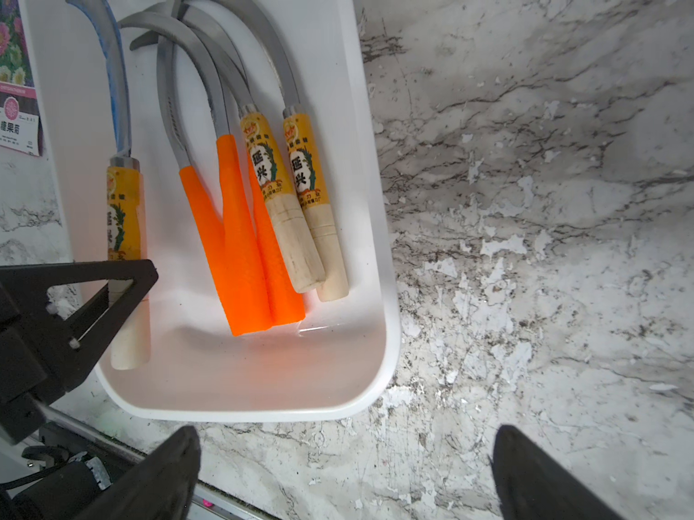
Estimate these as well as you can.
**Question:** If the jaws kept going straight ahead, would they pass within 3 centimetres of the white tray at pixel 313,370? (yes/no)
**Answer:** No

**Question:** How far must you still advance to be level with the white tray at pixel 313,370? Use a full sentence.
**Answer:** Ignoring sideways offset, the white tray at pixel 313,370 is ahead of the fingertips along the gripper's axis by 0.103 metres.

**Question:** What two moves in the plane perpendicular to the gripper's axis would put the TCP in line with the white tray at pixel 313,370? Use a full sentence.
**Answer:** To line the gripper up with the white tray at pixel 313,370 in its own frame, it should move 0.019 metres left and 0.069 metres down.

